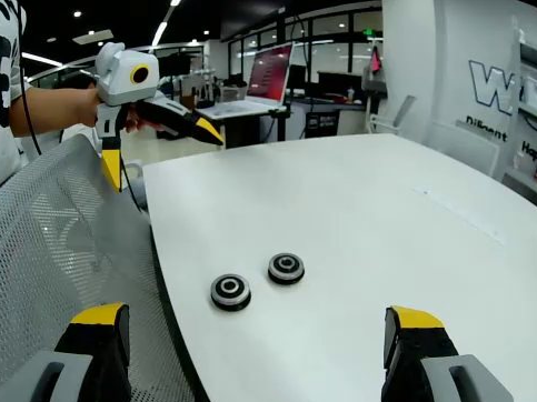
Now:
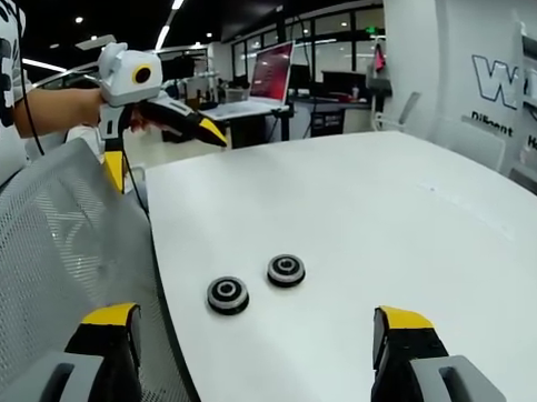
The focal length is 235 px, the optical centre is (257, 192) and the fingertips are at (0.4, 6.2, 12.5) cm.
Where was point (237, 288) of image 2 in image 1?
[240, 285]
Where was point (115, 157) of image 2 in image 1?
[112, 155]
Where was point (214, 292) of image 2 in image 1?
[217, 289]
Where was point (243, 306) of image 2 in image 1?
[246, 303]
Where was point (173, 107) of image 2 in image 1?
[170, 107]
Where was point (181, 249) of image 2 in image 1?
[181, 246]
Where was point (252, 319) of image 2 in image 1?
[255, 316]
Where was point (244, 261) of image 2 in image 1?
[242, 259]
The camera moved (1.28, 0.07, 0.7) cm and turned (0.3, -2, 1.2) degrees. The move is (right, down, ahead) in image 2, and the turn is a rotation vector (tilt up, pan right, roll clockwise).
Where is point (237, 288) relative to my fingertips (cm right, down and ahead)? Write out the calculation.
In image 1: (240, 285)
Lens distortion: small
Corrected for the turn = (240, 285) rotated by (-0.3, 2, -1.2) degrees = (250, 287)
Parallax in x = 250 - 237 = 13 px
Pixels from centre = 250 - 257 = -7 px
Depth = (focal length * move right - pixels from centre * move ahead) / parallax = (235 * 1.28 - (-7) * 0.7) / 13 = (300.8 - (-4.9)) / 13 = 305.7 / 13 = 23.5 cm
Right of the camera: about -2.1 cm
Down from the camera: about 10.2 cm
From the fingertips = (right, down, depth) - fingertips = (-2.1, 10.2, 23.5) - (0.4, 6.2, 12.5) = (-2.5, 4.0, 11.0) cm
Between the fingers? no
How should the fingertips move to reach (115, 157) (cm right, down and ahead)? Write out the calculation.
In image 1: (112, 155)
Lens distortion: too large to triangulate
Estimated depth: about 26.0 cm
Right of the camera: about -18.3 cm
Down from the camera: about -4.5 cm
From the fingertips = (right, down, depth) - fingertips = (-18.3, -4.5, 26.0) - (0.4, 6.2, 12.5) = (-18.7, -10.7, 13.5) cm
Between the fingers? no
